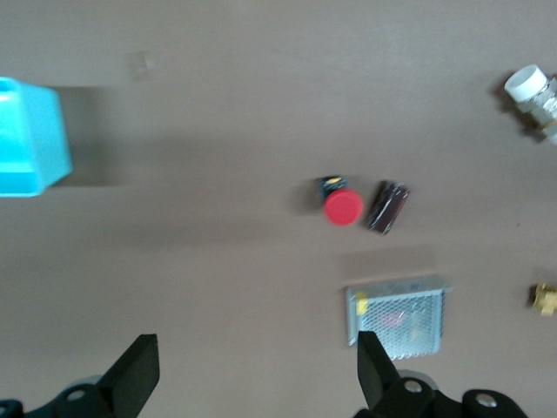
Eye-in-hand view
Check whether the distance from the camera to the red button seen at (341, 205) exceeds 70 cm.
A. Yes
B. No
B. No
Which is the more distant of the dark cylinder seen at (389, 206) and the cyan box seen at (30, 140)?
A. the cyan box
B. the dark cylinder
B. the dark cylinder
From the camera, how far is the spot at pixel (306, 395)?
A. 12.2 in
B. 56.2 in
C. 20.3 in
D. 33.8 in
C. 20.3 in
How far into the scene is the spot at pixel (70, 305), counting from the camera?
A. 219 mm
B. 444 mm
B. 444 mm
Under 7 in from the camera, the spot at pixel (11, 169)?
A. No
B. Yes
A. No
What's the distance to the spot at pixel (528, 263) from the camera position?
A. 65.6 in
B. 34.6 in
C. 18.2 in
C. 18.2 in
